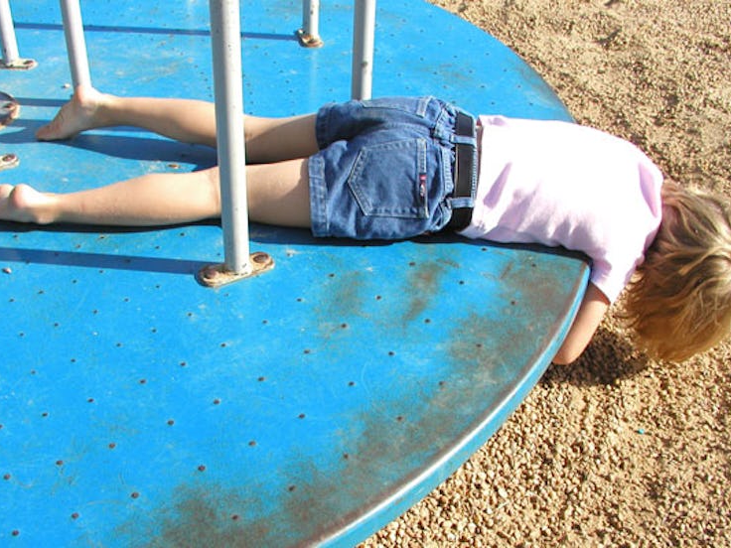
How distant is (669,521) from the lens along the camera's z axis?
1.75 meters

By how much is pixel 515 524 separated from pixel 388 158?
0.85 meters

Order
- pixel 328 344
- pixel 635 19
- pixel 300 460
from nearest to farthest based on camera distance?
pixel 300 460 < pixel 328 344 < pixel 635 19

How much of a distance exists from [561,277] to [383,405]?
1.80 feet

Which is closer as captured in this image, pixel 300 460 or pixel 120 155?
pixel 300 460

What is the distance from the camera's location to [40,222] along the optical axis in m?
1.65

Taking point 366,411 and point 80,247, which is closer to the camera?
point 366,411

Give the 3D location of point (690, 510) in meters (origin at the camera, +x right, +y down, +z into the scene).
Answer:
(0.72, 0.52, 1.77)

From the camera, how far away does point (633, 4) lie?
4317 millimetres

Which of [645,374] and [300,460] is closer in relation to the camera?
[300,460]

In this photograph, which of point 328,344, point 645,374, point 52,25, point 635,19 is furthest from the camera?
point 635,19

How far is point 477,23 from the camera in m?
4.02

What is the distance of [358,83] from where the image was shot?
6.54 feet

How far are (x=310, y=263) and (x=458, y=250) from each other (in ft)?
1.07

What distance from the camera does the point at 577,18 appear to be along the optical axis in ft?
13.5

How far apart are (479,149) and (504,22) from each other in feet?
8.54

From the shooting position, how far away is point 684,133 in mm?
3149

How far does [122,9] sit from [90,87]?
3.00 feet

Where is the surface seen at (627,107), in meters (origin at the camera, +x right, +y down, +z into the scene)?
(1.09, -0.69, 3.32)

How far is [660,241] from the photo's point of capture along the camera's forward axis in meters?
1.72

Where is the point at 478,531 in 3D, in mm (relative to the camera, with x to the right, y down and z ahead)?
(246, 563, 1739)

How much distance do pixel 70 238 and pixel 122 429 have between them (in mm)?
566

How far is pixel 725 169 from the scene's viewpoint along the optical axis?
293cm
